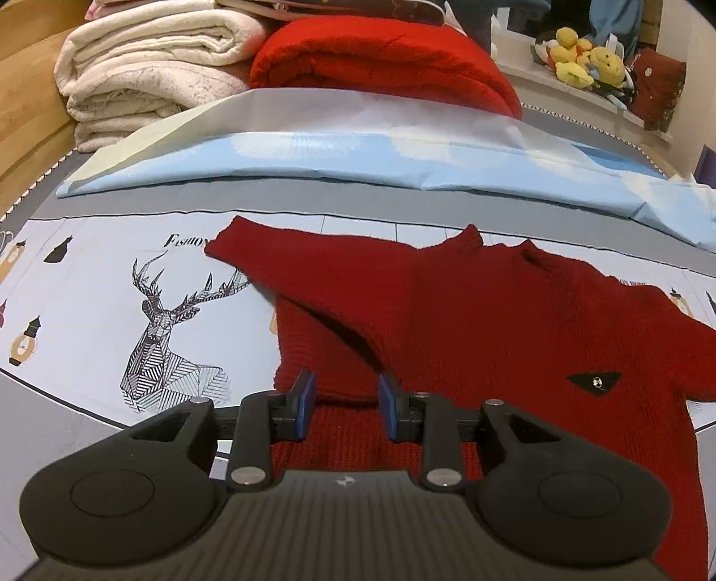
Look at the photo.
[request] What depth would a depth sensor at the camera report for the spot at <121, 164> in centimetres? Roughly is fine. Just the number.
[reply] 52
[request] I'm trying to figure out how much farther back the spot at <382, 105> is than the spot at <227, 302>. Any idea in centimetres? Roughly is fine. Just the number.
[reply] 22
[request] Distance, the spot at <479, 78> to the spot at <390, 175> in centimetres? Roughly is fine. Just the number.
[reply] 29
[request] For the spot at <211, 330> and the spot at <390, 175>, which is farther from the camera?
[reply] spot at <390, 175>
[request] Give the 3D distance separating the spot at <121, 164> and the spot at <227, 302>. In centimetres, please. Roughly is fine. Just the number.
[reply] 46
